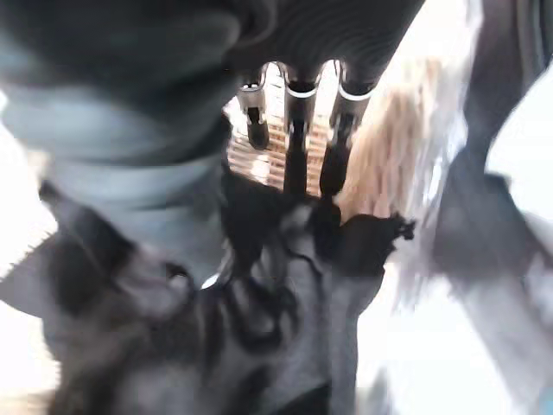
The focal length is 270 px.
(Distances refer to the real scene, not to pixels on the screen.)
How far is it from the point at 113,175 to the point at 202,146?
0.88 inches

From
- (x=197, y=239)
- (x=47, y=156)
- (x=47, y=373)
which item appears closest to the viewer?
(x=47, y=156)

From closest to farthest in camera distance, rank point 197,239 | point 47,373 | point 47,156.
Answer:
point 47,156 → point 197,239 → point 47,373

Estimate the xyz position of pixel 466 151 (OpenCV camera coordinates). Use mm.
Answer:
(147, -50, 199)

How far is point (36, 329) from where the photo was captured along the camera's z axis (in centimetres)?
17.9

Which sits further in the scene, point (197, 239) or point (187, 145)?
point (197, 239)

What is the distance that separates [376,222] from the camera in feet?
0.454

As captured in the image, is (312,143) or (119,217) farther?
(312,143)

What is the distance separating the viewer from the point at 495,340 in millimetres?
179

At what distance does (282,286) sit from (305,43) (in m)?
0.106

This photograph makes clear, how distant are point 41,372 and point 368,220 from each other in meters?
0.219

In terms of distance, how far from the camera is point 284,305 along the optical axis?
0.138 meters

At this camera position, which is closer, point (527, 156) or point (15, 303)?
point (15, 303)

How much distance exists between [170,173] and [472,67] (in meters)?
0.222

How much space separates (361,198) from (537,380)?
151 mm

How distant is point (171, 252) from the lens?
0.328 ft

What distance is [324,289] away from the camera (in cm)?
13.7

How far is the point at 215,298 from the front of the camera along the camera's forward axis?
140 millimetres

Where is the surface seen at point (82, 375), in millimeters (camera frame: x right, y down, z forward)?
(-88, 75, 133)

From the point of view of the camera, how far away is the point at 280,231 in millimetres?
140

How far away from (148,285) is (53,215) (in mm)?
56

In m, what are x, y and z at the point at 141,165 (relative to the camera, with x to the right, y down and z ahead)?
(-0.029, -0.013, 0.065)

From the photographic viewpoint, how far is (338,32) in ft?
0.217
